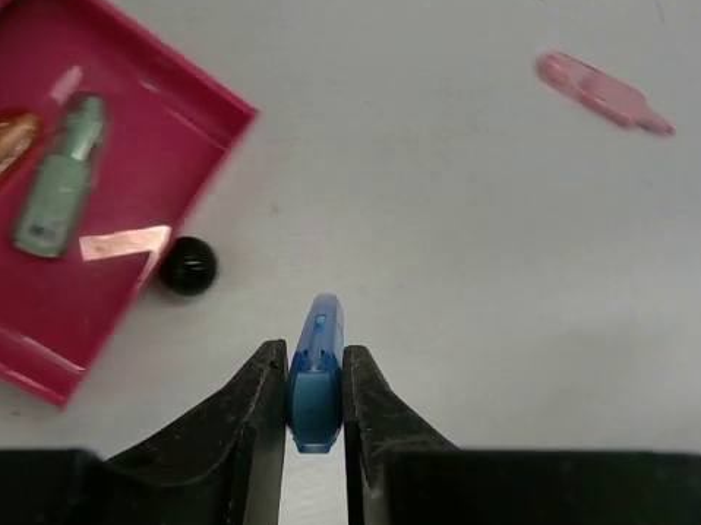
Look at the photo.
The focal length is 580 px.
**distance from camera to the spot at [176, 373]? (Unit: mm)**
301 millimetres

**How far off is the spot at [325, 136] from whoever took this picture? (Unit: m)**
0.350 metres

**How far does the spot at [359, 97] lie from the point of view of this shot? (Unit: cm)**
36.1 centimetres

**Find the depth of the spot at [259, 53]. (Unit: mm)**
344 millimetres

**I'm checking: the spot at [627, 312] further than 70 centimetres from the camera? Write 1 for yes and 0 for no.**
0

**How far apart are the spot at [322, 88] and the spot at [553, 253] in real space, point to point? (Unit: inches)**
7.3 inches

